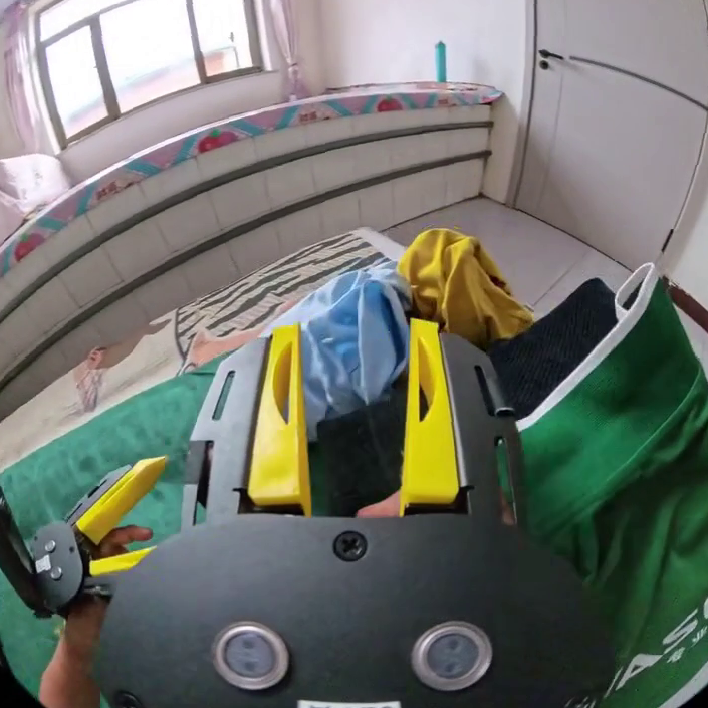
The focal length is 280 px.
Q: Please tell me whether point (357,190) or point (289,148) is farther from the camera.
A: point (357,190)
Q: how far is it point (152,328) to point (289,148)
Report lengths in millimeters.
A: 958
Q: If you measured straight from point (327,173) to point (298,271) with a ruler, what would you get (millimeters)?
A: 782
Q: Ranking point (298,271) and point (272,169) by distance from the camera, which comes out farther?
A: point (272,169)
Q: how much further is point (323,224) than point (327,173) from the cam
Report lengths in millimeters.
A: 191
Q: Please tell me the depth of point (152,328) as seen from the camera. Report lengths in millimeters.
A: 716
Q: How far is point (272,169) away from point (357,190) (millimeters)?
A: 488
